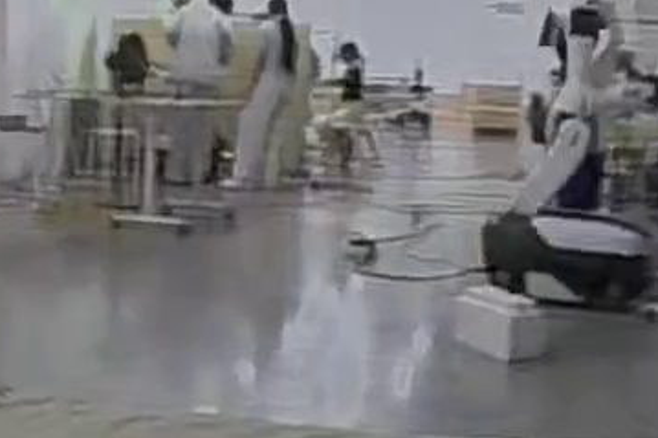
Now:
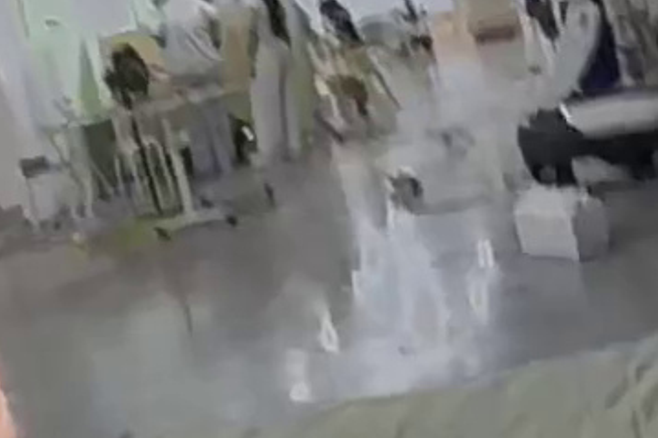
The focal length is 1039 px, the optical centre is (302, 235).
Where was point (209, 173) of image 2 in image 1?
[178, 181]
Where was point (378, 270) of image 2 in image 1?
[314, 323]
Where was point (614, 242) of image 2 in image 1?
[546, 355]
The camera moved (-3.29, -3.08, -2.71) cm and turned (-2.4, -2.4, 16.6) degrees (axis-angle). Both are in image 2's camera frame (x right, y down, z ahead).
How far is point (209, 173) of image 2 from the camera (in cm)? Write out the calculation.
Match in image 1: (178, 181)
Lens distortion: small
Corrected for the turn = (178, 181) rotated by (2.4, 2.4, -16.6) degrees = (205, 170)
Disparity in x = 205 − 209 = -4 px, too small to triangulate
Depth by eye ≈ 686.5 cm
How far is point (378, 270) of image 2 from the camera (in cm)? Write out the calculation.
Match in image 1: (314, 323)
Lens distortion: small
Corrected for the turn = (314, 323) rotated by (2.4, 2.4, -16.6) degrees = (375, 267)
Disparity in x = 375 − 378 = -3 px, too small to triangulate
Depth by eye ≈ 402.1 cm
